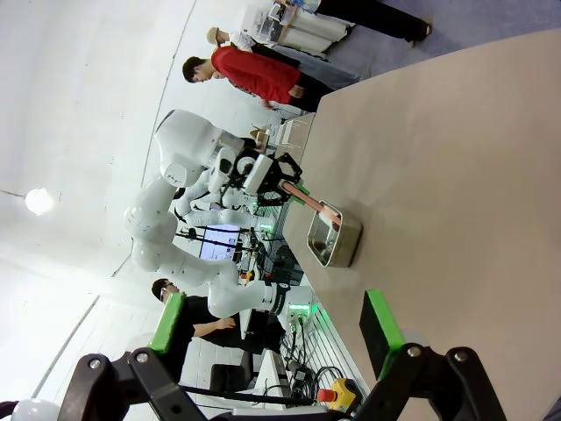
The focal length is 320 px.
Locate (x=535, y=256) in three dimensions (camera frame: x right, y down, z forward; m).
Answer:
(0.270, 0.043, 0.259)

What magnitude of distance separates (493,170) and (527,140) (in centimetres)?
6.4

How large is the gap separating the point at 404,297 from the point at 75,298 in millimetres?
4007

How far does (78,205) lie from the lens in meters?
4.149

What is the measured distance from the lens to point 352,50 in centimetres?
352.8

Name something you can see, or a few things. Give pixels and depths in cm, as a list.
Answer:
- table (438, 175): 45.6 cm

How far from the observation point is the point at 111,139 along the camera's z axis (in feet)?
13.118

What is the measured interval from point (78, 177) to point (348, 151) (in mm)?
4532

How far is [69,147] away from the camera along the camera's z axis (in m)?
3.854

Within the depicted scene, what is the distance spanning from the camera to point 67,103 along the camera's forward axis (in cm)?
363.8

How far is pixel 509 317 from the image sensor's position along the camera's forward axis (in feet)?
0.891

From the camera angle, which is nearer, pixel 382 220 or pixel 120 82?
pixel 382 220

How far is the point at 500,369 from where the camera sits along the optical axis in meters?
0.259

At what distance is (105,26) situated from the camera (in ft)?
11.200

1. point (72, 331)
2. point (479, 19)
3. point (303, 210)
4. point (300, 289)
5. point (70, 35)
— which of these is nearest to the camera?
point (303, 210)

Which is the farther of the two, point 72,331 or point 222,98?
point 222,98

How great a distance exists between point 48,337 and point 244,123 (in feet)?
12.205

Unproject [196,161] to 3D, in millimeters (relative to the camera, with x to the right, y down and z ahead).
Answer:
(-178, -114, 643)
